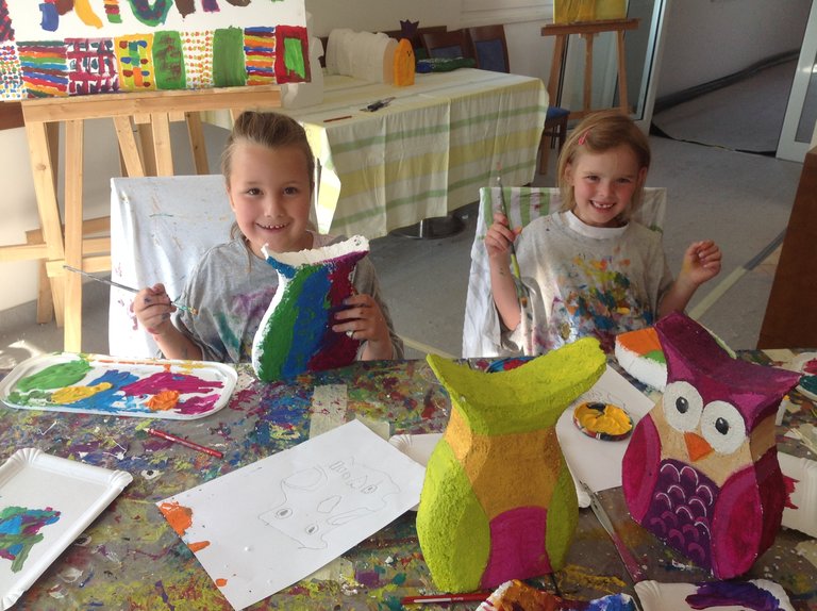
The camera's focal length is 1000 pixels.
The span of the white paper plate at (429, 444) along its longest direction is 0.8ft.
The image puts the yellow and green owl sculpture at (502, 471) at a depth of 3.3ft.
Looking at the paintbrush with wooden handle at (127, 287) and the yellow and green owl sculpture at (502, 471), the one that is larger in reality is the yellow and green owl sculpture.
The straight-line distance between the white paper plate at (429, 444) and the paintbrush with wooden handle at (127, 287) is 1.5ft.
